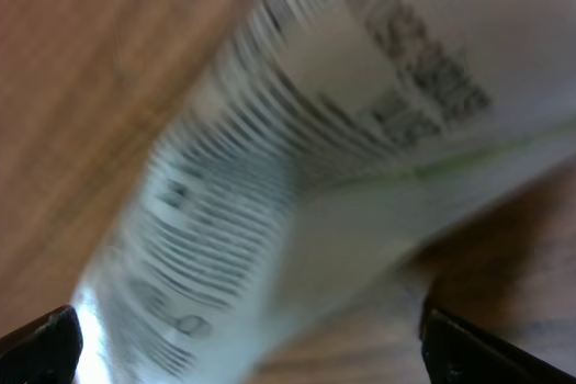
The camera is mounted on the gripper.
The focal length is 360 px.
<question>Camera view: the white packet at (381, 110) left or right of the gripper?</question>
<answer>right</answer>
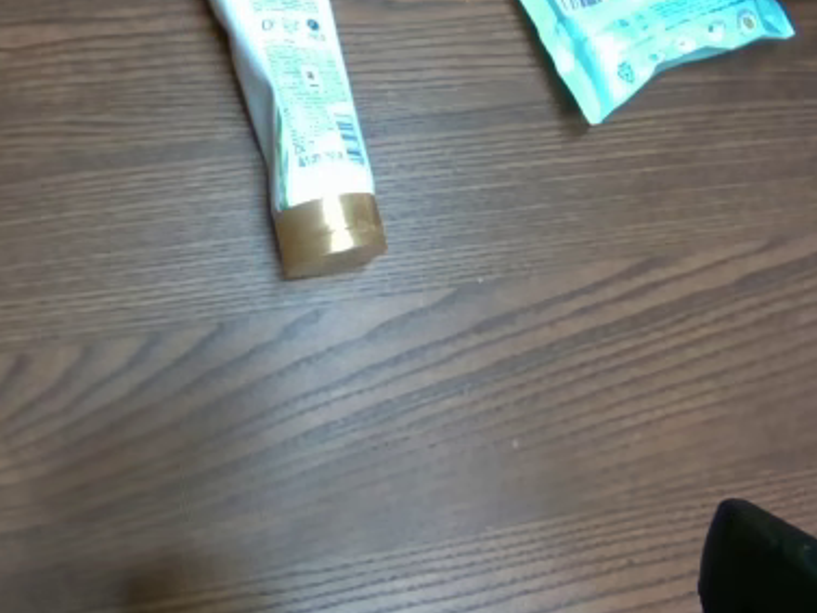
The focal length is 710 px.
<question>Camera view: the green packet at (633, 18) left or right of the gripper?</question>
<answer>right</answer>
